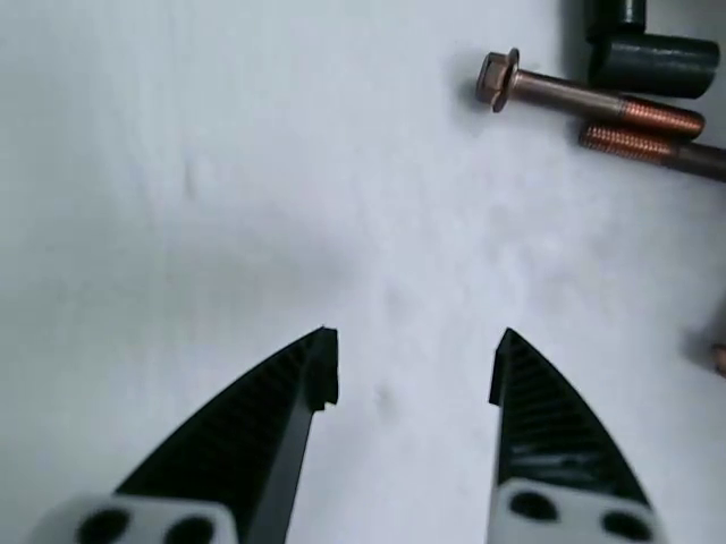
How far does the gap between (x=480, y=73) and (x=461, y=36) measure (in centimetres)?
2.0

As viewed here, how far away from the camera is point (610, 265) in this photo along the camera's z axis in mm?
178

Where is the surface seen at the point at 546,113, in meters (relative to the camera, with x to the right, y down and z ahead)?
(0.064, -0.055, 0.180)

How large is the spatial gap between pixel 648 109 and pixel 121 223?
0.616ft

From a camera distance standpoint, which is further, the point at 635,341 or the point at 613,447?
the point at 635,341

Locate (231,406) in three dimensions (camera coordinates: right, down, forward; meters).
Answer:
(-0.026, 0.027, 0.102)

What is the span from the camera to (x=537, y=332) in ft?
0.592

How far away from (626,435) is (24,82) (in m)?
0.258

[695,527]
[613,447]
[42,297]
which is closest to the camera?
[613,447]

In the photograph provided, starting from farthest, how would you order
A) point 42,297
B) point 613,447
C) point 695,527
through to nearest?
point 42,297
point 695,527
point 613,447

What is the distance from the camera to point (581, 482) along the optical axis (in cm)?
8.1

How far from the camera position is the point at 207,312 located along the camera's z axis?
19.1 cm

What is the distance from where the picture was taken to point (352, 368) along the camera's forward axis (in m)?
0.186

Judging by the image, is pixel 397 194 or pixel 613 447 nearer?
pixel 613 447

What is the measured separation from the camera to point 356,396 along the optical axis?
0.609 feet

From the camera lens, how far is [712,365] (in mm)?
175

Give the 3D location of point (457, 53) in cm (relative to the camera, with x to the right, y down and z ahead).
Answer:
(3.4, -7.7, 18.2)

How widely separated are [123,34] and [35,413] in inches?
5.82

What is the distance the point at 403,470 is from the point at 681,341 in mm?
106

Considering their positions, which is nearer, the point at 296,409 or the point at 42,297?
the point at 296,409

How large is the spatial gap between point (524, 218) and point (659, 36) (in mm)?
69

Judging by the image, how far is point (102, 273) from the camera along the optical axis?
0.195 m

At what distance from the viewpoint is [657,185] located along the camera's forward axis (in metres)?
0.177
